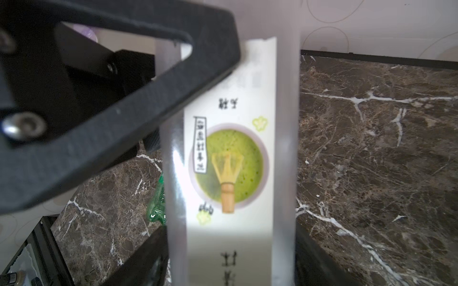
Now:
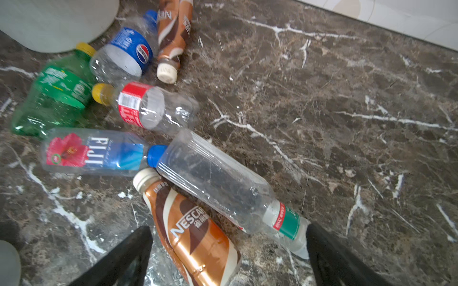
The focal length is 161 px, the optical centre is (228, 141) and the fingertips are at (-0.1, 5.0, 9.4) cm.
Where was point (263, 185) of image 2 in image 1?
out of view
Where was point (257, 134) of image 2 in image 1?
[345, 231]
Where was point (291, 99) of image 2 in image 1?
[387, 188]
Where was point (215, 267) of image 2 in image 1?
out of view
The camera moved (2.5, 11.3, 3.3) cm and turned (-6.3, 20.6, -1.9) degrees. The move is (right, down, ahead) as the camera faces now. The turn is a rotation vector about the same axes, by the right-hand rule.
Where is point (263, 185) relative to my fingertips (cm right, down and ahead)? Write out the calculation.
In image 1: out of view, so can't triangulate
Depth by eye ≈ 19.6 cm
Right of the camera ≈ 4.3 cm
Down from the camera ≈ 5.0 cm
From the fingertips = (right, down, depth) − fingertips = (4.3, 5.0, 19.6) − (-0.1, 5.0, 9.4) = (4.4, 0.0, 10.2) cm
Between the fingers? no
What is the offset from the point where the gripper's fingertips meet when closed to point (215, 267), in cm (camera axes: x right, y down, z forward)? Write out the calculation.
In image 1: out of view, so can't triangulate
Depth by eye ≈ 15.8 cm
Right of the camera ≈ -1.3 cm
Down from the camera ≈ 11.6 cm
From the fingertips = (right, down, depth) − fingertips = (-1.3, 11.6, 15.8) − (-0.1, 5.0, 9.4) = (-1.2, 6.6, 6.4) cm
Between the fingers? no
